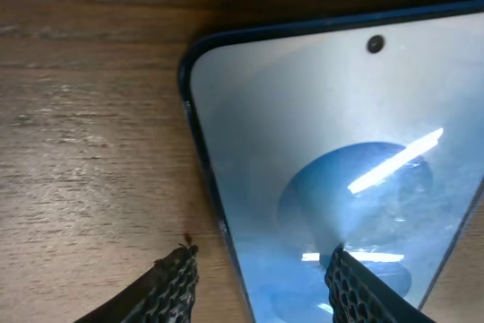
My hand camera: how far up or down to the phone seen at 355,111 from my aim?
[a] down by 0.054 metres [b] up by 0.054 metres
b
gripper to the phone seen at 355,111: go left or go right?
[a] left [b] right
b
How far is the phone seen at 355,111 from me, looking through this camera?
[a] 0.128 metres [b] 0.261 metres [c] 0.063 metres [d] 0.031 metres
c
